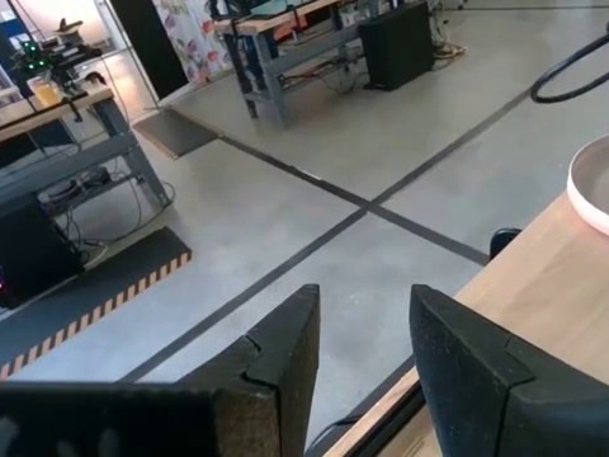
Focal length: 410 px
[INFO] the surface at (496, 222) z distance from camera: 1.98 m
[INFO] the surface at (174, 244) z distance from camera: 2.60 m
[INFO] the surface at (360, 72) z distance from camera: 4.21 m
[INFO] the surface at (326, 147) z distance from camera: 3.11 m
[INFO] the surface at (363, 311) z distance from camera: 1.77 m
